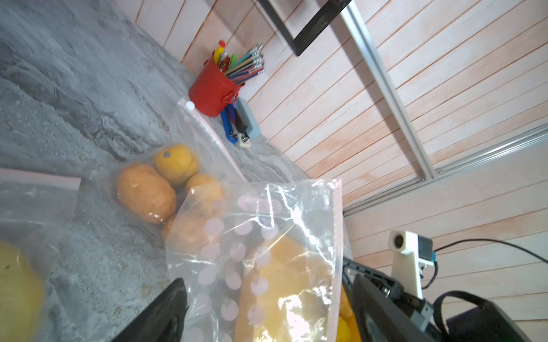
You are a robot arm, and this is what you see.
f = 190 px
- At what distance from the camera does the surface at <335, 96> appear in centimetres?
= 58
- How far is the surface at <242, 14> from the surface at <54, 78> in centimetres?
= 38
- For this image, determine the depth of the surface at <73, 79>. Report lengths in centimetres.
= 30
